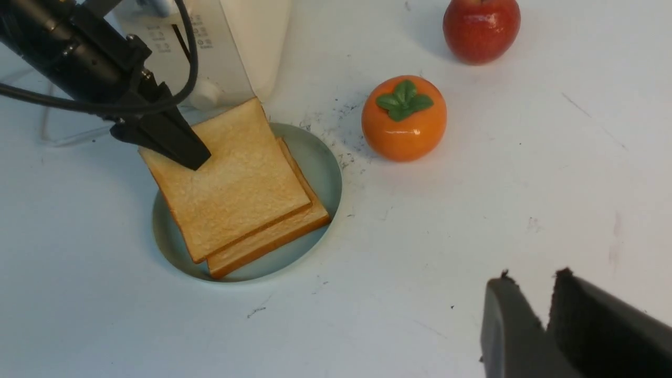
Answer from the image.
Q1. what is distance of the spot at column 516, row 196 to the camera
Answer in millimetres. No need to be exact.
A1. ~436 mm

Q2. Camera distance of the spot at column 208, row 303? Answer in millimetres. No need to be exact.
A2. ~419 mm

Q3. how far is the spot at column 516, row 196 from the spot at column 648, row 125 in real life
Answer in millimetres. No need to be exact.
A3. ~153 mm

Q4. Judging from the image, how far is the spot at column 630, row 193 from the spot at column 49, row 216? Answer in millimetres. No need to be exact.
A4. ~569 mm

